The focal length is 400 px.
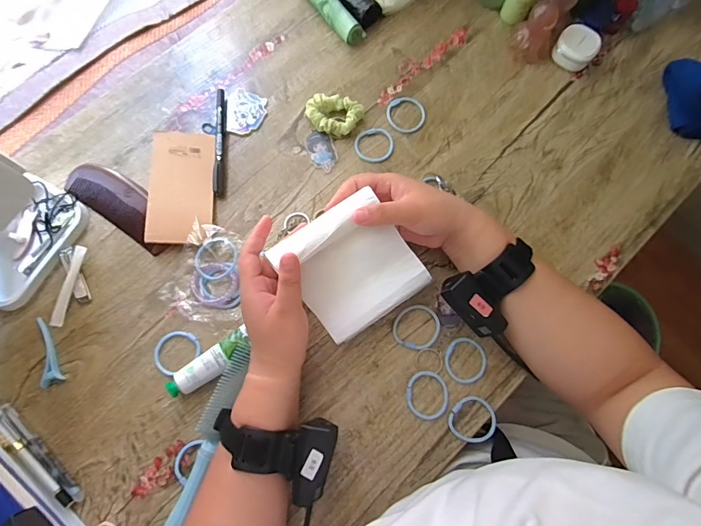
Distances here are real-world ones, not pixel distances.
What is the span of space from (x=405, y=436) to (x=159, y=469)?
0.254 metres

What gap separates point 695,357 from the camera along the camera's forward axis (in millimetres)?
1193

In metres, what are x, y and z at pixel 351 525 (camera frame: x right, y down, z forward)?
(0.001, 0.260, 0.394)

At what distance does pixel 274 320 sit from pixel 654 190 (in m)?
0.487

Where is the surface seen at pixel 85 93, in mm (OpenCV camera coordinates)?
(-448, -286, 670)

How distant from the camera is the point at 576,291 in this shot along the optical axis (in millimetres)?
391

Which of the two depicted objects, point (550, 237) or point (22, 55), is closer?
point (550, 237)

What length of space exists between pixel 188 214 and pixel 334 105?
222 millimetres

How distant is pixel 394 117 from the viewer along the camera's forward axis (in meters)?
0.509

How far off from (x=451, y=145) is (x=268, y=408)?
1.230 feet

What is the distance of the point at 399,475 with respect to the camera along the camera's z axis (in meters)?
0.407

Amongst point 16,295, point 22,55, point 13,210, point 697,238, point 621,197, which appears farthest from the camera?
point 697,238

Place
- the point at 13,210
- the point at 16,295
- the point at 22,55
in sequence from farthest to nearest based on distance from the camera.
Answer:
1. the point at 22,55
2. the point at 16,295
3. the point at 13,210

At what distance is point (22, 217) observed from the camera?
45.7 cm

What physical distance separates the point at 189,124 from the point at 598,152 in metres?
0.519

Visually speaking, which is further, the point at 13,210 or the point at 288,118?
the point at 288,118

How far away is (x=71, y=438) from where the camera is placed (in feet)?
1.347

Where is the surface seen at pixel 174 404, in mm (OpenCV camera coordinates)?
(-186, 149, 419)

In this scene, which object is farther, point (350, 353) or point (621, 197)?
point (621, 197)

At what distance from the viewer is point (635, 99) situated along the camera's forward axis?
527 mm

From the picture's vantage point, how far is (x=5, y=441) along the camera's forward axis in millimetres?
393

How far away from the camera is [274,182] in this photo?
485 mm

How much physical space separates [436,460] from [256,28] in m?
0.581
